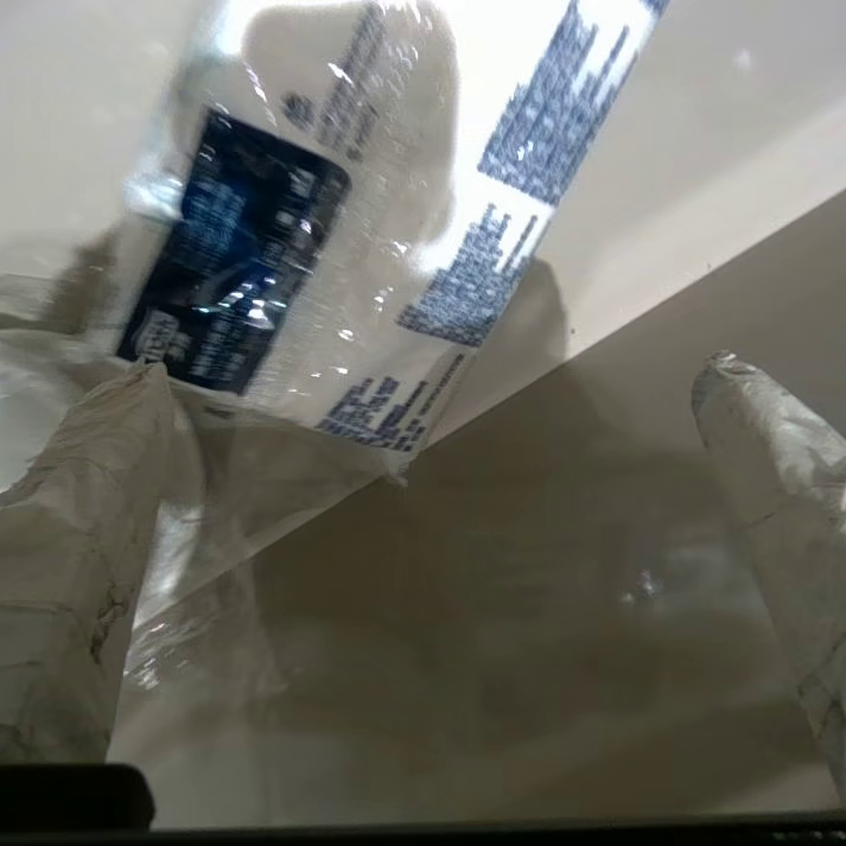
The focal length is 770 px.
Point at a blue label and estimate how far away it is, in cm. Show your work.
Pixel: (267, 191)
Edges: (188, 381), (283, 140)
Size in the image = √((283 - 188)² + (381 - 140)²) = 259 px
Physical size ≈ 6.7 cm
Distance = focal length · physical size / size in the image = 770 · 6.7 / 259 = 19.9 cm
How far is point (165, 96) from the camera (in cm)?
19.2
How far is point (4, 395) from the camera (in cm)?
20.3
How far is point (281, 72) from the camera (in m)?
0.180
